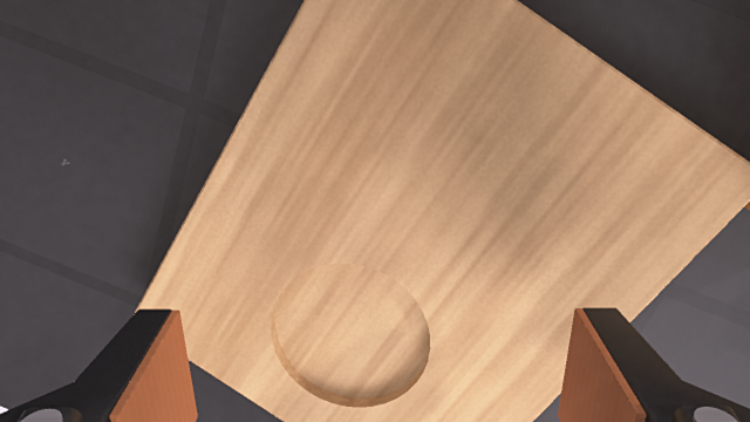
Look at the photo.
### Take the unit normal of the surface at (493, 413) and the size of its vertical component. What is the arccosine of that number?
Approx. 0 degrees

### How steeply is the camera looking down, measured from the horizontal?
Approx. 70 degrees

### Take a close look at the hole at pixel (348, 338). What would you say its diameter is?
Approx. 1.4 in

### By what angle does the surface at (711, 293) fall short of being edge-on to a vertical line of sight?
Approx. 90 degrees

